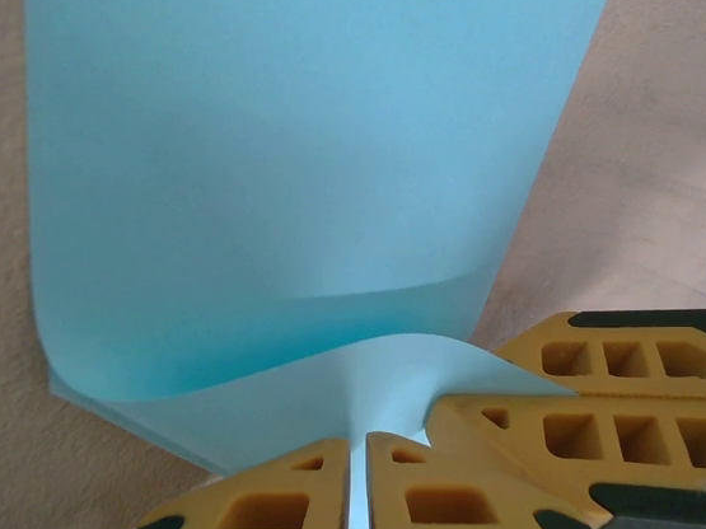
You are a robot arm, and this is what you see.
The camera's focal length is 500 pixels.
What is the distance between the camera and the paper near column 291, row 163? 72mm or so.
Depth to the surface at column 403, row 17, please. I'd estimate 73mm.
Estimate depth: the surface at column 471, row 196. Close to 106mm.
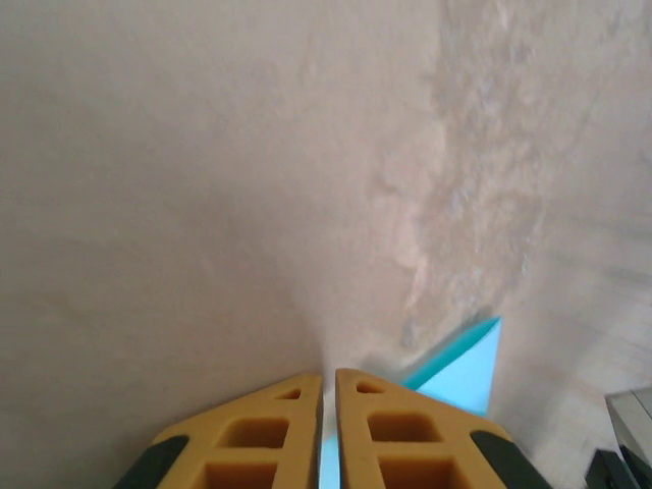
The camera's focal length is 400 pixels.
What is the distance between the camera and the paper near column 464, row 372? 137mm or so.
Depth to the surface at column 120, row 364, please. I'd estimate 62mm.
Estimate depth: the surface at column 633, row 141. Close to 205mm.
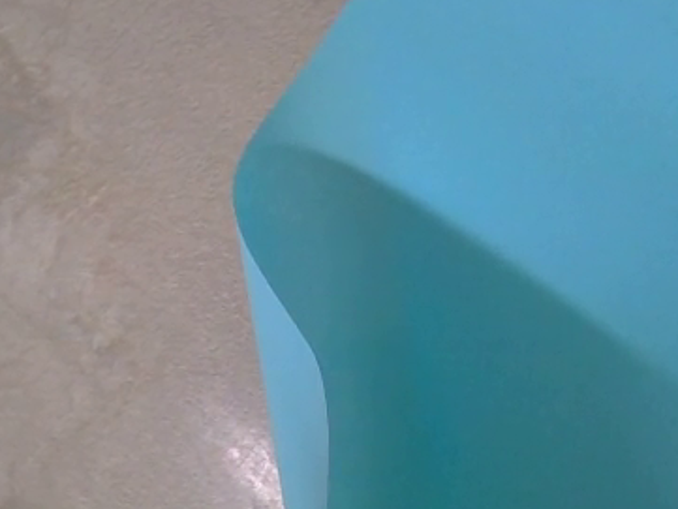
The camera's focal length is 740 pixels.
What is the distance between the camera and the sheet near column 607, row 250? 101mm or so.
Depth to the surface at column 652, row 179, please. I'd estimate 100mm.
Estimate depth: the surface at column 652, row 478. Close to 95mm.
